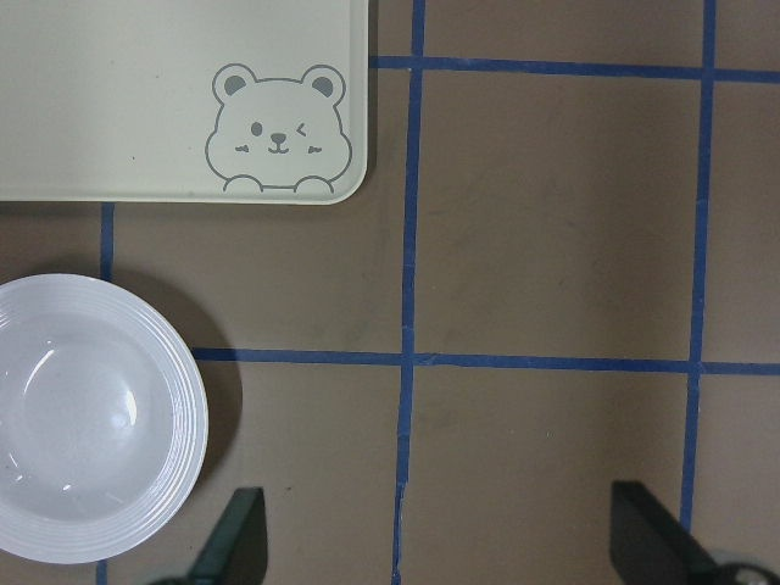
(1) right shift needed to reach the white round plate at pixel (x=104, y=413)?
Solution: No.
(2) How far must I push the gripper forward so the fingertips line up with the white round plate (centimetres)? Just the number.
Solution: 28.3
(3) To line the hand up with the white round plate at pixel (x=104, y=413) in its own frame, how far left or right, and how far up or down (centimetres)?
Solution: left: 24.2; down: 6.4
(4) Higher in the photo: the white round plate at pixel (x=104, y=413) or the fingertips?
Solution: The white round plate at pixel (x=104, y=413).
